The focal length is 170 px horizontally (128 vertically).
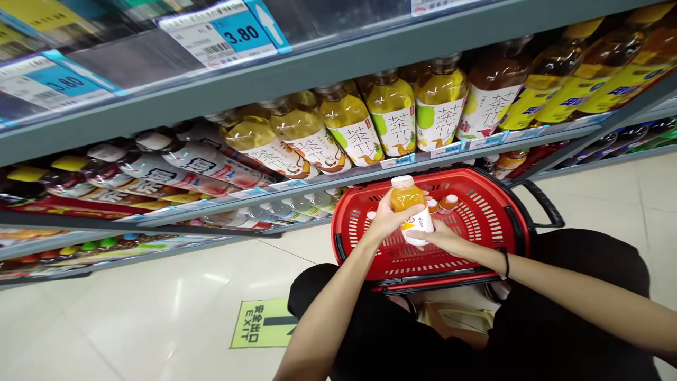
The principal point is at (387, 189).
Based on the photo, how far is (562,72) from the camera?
245mm

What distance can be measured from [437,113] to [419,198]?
0.607 ft

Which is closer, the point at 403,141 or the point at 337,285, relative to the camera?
the point at 337,285

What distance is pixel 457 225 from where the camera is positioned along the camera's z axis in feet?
2.396

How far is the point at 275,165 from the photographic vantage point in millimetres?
314

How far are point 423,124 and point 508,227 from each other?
0.396 m

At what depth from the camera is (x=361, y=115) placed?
260 millimetres

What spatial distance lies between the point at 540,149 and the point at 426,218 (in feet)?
1.630

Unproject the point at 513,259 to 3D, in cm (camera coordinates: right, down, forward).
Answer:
(20.9, 15.5, 28.0)

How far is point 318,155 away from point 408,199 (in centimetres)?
19.3

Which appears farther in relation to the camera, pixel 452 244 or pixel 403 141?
pixel 403 141

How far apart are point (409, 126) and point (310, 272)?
0.448m

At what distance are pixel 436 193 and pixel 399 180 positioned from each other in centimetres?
34.3

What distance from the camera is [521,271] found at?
0.873 ft

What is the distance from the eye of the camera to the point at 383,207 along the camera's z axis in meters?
0.319

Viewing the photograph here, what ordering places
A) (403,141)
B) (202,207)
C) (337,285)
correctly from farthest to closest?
(202,207) > (403,141) > (337,285)

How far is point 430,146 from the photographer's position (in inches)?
13.79

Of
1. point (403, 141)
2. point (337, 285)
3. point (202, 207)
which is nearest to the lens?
point (337, 285)

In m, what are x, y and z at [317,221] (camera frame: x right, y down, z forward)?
(-0.315, 0.194, 0.757)

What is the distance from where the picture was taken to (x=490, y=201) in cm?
48.5

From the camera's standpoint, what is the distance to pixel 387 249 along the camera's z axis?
71.4cm

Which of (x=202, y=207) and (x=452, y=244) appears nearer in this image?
(x=452, y=244)

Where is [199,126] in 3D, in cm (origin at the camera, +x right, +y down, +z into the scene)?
(-33.7, -14.9, 30.2)
